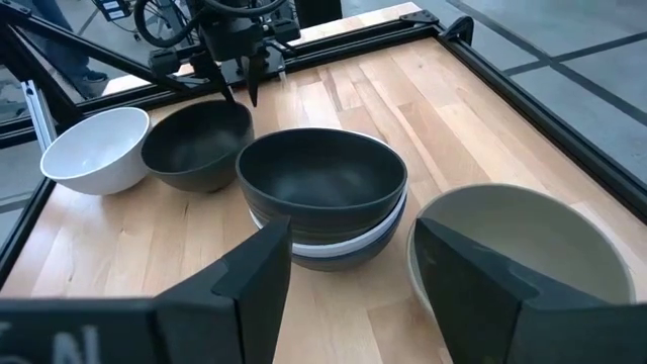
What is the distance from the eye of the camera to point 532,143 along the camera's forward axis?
0.426m

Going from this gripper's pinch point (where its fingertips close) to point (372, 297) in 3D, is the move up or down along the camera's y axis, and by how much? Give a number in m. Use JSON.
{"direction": "down", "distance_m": 0.096}

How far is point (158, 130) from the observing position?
45.8 cm

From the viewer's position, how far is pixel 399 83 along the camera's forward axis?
0.568 meters

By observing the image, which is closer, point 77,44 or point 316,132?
point 316,132

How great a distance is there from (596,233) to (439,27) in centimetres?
51.7

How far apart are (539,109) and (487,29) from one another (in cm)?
235.9

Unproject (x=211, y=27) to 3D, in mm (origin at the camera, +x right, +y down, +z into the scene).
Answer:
(-121, -165, 354)

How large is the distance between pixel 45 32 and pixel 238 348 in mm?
686

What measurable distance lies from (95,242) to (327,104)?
395 mm

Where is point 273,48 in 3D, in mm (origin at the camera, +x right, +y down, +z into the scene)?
(-101, -265, 658)

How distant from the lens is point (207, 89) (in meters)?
0.641

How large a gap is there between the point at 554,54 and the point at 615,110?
0.615m

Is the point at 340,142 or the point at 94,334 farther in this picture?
the point at 340,142

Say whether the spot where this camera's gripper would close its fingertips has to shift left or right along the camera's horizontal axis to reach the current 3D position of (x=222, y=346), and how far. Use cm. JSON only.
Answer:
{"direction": "left", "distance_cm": 2.8}

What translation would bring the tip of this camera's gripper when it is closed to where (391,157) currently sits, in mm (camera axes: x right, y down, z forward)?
(53, -40, 198)

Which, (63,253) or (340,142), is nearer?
(340,142)

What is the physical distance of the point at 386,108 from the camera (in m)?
0.527

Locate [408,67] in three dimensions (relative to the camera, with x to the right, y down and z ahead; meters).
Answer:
(0.155, -0.207, 0.599)

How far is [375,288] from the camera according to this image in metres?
0.328

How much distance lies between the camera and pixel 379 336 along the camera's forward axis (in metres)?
0.298

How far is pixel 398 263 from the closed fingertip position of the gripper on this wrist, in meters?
0.253

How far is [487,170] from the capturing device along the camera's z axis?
16.07 inches

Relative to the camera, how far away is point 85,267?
406mm

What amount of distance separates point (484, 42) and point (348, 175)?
7.892ft

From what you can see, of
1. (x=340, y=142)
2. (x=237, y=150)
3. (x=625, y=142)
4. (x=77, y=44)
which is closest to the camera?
(x=340, y=142)

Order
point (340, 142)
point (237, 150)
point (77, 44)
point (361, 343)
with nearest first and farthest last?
point (361, 343) < point (340, 142) < point (237, 150) < point (77, 44)
